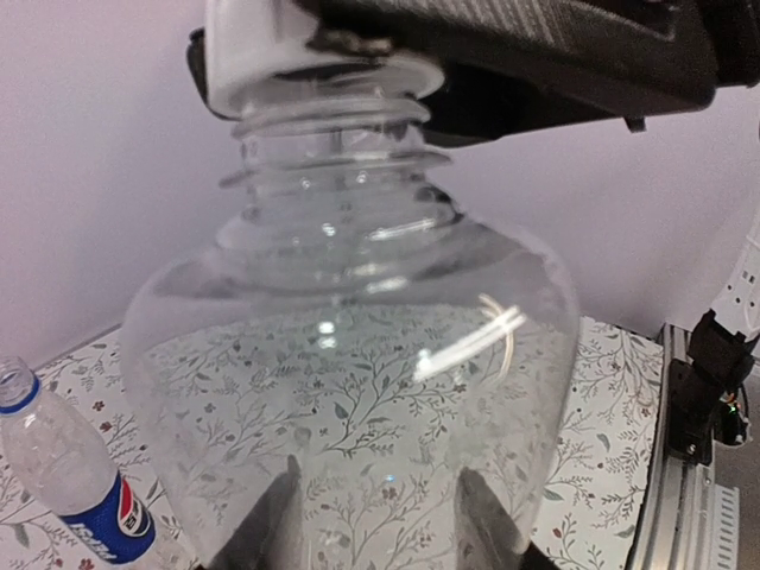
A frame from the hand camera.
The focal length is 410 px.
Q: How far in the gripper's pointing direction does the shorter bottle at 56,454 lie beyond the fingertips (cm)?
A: 3.6
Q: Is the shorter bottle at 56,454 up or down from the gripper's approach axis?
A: down
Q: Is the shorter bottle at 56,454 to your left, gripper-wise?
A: Yes.
